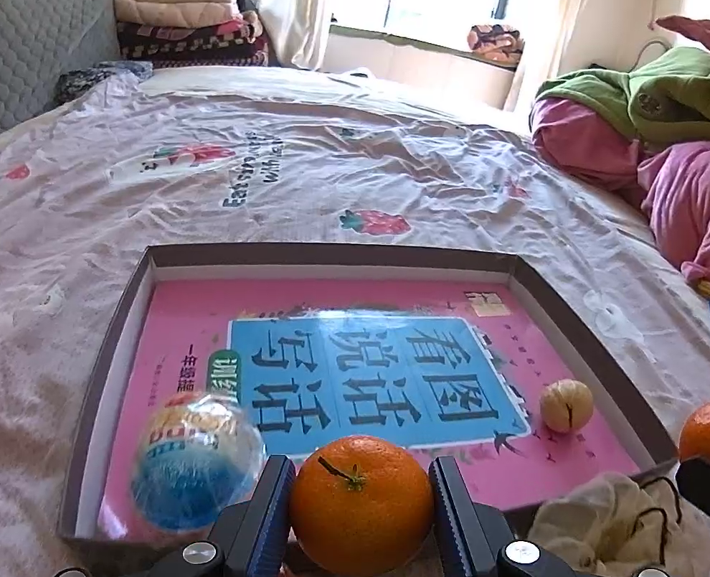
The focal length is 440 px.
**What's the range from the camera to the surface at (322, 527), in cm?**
About 9.3 cm.

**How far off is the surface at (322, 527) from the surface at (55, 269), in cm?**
About 31.0 cm.

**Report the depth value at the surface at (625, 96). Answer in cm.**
About 82.4 cm.

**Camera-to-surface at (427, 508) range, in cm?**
About 9.6 cm.

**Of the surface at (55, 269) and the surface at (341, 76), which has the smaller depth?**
The surface at (55, 269).

